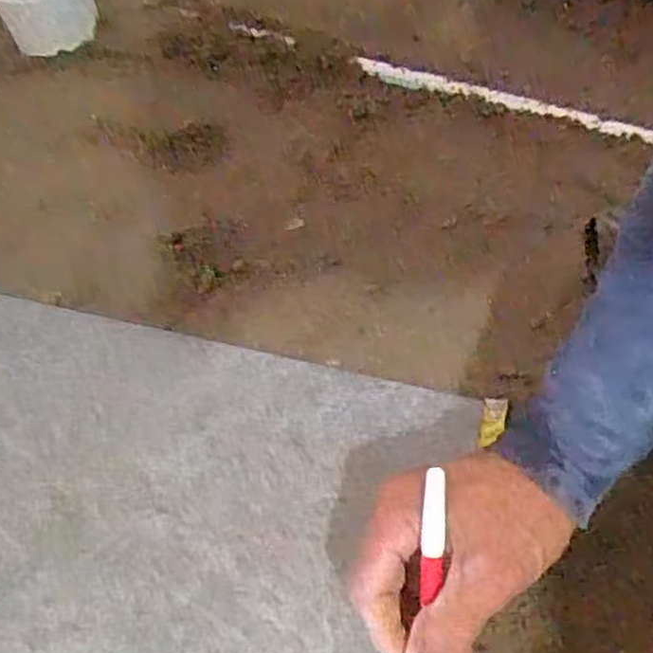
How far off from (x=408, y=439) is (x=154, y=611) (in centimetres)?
18.5

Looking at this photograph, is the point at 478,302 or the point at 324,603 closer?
the point at 324,603

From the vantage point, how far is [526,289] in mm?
575

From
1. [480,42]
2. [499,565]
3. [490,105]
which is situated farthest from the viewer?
[480,42]

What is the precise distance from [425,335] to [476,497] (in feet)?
0.73

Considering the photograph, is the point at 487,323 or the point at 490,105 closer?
the point at 487,323

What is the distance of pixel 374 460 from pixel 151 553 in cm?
14.7

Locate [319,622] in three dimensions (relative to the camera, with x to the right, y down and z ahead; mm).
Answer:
(-4, 164, 412)

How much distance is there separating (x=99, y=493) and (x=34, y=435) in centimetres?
6.7

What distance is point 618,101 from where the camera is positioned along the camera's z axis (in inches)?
28.72

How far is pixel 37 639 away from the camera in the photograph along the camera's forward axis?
1.370 feet

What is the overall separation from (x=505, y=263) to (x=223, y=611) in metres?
0.34

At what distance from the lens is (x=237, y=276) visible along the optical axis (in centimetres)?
61.2

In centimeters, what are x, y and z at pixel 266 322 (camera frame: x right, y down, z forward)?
(-4.5, -0.2, 58.3)

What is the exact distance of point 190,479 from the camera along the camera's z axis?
0.48m

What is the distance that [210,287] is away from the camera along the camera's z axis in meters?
0.61

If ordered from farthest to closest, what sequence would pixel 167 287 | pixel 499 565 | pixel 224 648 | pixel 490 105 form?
pixel 490 105
pixel 167 287
pixel 224 648
pixel 499 565

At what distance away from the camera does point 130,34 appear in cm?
80.9

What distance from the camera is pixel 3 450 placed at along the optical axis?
1.649 ft

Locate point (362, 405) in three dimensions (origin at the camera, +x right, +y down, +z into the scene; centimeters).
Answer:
(2.4, 5.3, 50.4)

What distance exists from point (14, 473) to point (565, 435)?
34.7 cm

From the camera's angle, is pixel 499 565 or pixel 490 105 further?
pixel 490 105

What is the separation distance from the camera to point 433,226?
63.5cm
